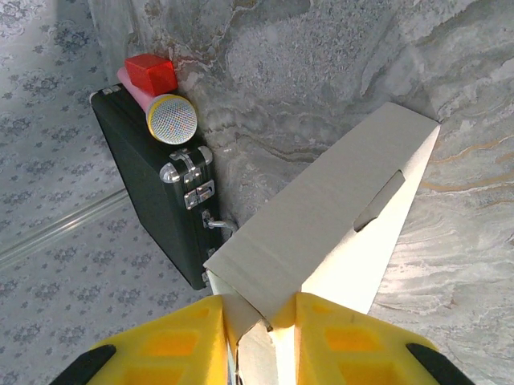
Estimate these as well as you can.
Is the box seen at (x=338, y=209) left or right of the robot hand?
right
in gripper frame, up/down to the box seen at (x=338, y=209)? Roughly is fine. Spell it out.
two centimetres up
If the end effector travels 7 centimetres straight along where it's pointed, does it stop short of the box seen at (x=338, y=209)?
nope
